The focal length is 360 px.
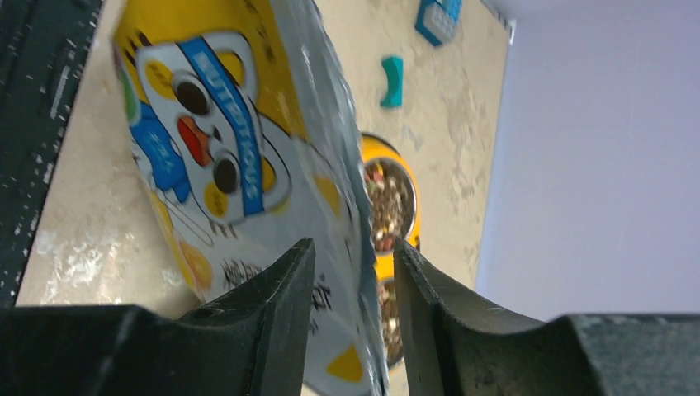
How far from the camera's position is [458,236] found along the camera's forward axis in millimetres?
703

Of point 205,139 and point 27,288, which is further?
point 27,288

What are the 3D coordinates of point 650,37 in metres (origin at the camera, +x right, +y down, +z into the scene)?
(0.532, -0.300, 0.642)

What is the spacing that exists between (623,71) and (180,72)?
0.776 m

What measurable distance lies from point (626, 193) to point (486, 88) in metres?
0.330

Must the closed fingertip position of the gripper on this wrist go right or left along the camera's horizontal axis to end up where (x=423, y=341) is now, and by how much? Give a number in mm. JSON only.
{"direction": "right", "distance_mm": 17}

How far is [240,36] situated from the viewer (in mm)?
167

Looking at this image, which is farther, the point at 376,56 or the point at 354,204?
the point at 376,56

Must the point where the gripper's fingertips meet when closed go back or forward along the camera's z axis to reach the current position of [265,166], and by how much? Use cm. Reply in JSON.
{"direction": "forward", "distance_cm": 3.7}

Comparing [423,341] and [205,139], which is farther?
[205,139]

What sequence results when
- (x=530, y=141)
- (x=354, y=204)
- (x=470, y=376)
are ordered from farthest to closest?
(x=530, y=141) > (x=354, y=204) > (x=470, y=376)

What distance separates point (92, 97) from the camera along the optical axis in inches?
12.66

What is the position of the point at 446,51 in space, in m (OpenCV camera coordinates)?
(0.166, -0.281, 0.662)

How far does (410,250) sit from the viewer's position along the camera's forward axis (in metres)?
0.131

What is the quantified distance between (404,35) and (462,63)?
170 millimetres

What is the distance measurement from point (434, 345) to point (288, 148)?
12.2 centimetres

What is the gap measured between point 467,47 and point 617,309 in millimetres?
545

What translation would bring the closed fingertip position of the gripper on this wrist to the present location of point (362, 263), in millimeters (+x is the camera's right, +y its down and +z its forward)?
(4, -1, 1)

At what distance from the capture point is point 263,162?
0.186 m

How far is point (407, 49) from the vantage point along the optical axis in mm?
593

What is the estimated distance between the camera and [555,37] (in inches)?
30.31

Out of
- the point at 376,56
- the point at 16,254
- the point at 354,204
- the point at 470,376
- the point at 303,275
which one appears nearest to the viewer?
the point at 470,376

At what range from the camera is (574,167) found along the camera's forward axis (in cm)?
68.5

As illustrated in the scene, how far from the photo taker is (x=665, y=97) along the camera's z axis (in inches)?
23.82

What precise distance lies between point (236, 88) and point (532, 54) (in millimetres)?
817

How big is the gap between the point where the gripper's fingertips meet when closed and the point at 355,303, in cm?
2.0

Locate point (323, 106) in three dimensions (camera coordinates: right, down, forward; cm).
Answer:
(-1.2, -3.7, 13.7)
